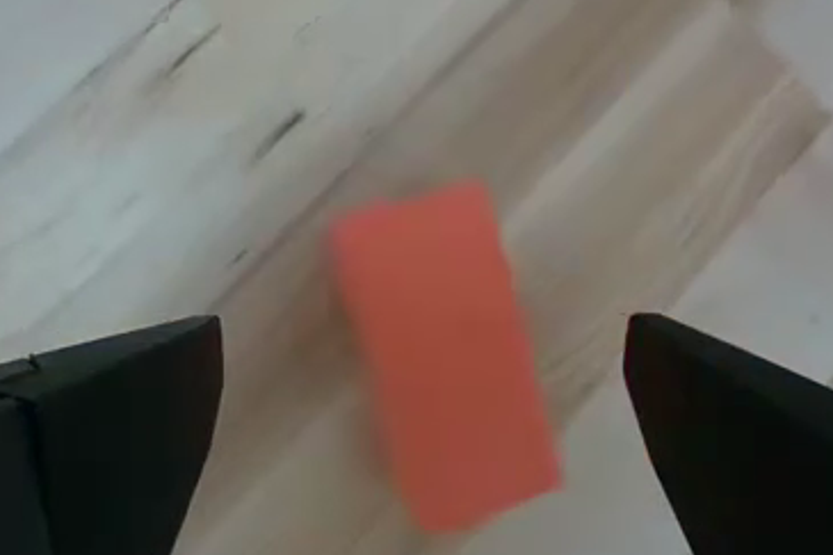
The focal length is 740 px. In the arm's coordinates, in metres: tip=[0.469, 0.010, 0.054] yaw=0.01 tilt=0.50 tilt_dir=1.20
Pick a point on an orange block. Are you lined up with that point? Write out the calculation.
Orange block: at (425, 275)
Spot straight below the gripper: (388, 343)
Gap right in the image: about 0.007 m
Gap up in the image: about 0.012 m
Image right, in the arm's axes = (cos(yaw), sin(yaw)) = (cos(0.01), sin(0.01)) = (1.000, 0.010)
Image up, in the arm's axes = (-sin(yaw), cos(yaw)) = (-0.010, 1.000)
Move = gap right * image right + gap up * image up = 0.007 * (1.000, 0.010) + 0.012 * (-0.010, 1.000) = (0.007, 0.012) m
New position = tip + move = (0.469, 0.010) + (0.007, 0.012) = (0.476, 0.022) m
Distance to move = sqrt(0.007^2 + 0.012^2) = 0.014 m
Lined up (within 0.02 m)? 0.014 < 0.02, so yes
